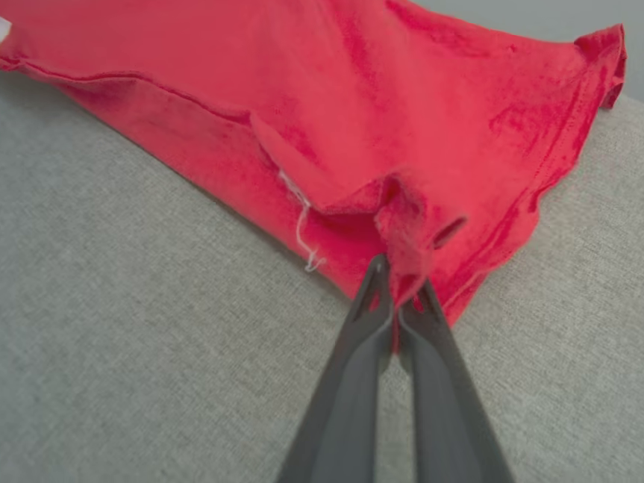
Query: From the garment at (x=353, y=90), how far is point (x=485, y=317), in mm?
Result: It's about 144 mm.
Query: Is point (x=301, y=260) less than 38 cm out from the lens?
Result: yes
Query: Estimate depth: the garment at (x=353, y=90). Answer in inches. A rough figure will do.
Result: Approximately 8 in.
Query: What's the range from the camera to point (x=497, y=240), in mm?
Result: It's roughly 159 mm from the lens.
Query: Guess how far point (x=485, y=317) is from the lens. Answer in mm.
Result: Approximately 151 mm.
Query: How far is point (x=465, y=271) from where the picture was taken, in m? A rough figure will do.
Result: That's 0.15 m.
